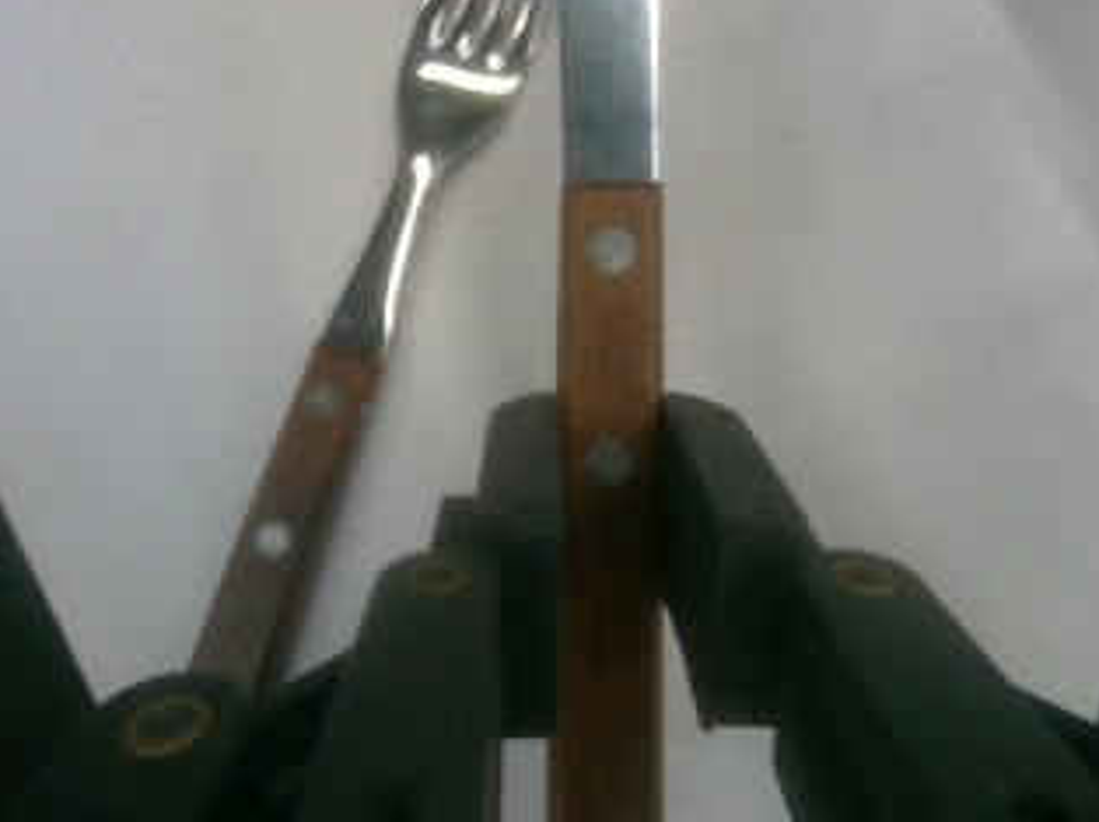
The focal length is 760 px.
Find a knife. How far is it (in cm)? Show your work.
Position in the image: (607, 736)
Edge pixels: (561, 402), (659, 402)
Size in pixels = 659 - 561 = 98 px
Actual size ~ 1.1 cm
Depth = focal length * actual size / size in pixels = 760 * 1.1 / 98 = 8.5 cm
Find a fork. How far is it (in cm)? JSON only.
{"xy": [474, 43], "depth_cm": 15.6}
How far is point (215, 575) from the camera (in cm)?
14.7
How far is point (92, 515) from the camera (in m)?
0.147
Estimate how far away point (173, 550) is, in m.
0.147
